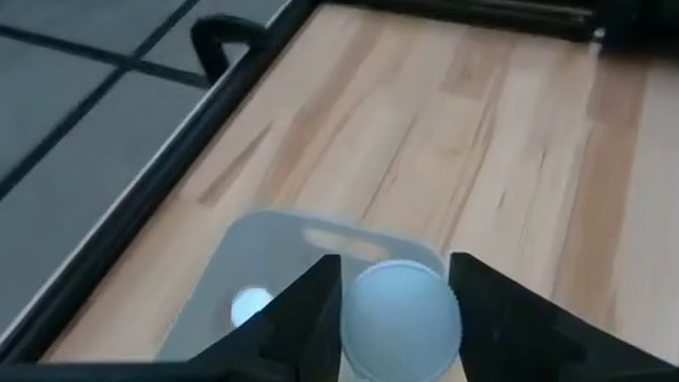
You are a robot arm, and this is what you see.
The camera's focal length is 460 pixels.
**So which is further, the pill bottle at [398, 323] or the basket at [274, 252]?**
The basket

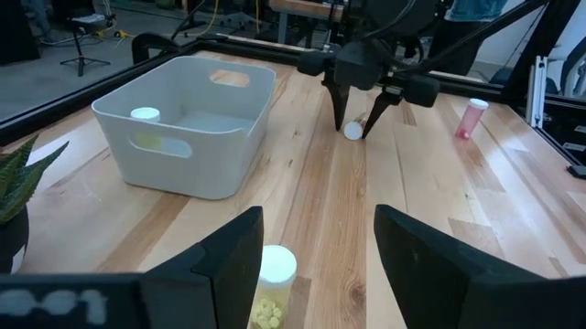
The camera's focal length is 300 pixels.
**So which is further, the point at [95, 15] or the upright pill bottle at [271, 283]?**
The point at [95, 15]

